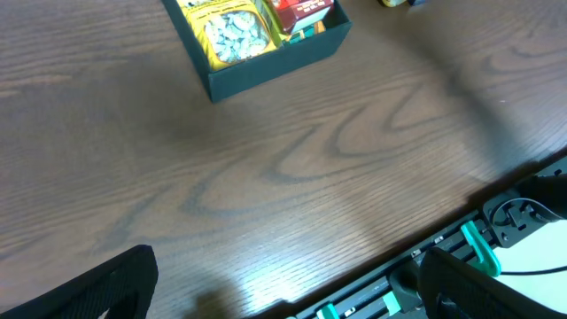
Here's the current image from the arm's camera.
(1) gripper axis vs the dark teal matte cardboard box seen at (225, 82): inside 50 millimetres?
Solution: Nope
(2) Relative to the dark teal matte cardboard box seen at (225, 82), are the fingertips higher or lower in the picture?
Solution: Lower
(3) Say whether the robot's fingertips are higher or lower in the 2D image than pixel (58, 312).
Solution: Higher
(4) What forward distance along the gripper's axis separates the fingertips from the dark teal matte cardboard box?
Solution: 293 millimetres
